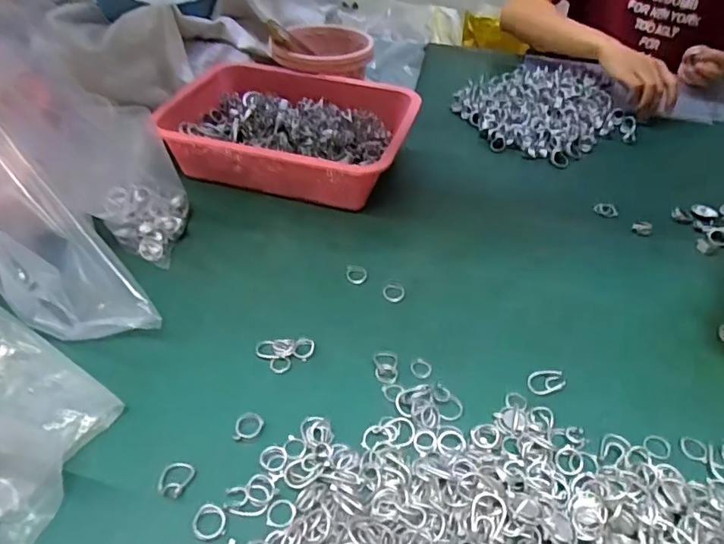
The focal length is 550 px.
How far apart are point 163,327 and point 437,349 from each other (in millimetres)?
253

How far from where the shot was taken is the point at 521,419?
1.470 ft

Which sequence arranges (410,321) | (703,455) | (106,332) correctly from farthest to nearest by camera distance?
(410,321), (106,332), (703,455)

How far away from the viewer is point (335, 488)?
15.39 inches

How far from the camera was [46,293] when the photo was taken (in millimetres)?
487

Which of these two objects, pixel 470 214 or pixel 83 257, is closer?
pixel 83 257

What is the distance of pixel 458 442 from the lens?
434mm

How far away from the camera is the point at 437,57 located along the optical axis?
1000 millimetres

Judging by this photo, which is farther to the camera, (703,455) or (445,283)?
(445,283)

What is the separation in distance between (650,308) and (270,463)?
1.363ft

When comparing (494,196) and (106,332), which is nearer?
(106,332)

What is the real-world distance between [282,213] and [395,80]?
0.41 m

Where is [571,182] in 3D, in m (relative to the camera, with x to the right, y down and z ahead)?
(0.275, -0.117, 0.723)

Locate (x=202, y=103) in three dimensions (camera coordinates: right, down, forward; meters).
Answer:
(-0.209, -0.220, 0.723)

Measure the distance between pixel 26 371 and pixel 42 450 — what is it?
0.262 ft

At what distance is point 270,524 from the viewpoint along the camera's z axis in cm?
38.6

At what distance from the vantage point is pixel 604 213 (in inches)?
26.74

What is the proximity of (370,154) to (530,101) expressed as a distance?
332 millimetres

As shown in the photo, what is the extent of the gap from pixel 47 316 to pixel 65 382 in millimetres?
80

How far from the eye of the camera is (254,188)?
0.65 meters

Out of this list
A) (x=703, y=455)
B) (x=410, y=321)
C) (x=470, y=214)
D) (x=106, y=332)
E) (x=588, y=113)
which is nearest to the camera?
(x=703, y=455)

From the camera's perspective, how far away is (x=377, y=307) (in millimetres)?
554

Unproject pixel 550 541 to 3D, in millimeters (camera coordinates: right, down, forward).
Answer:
(128, 182, 374)
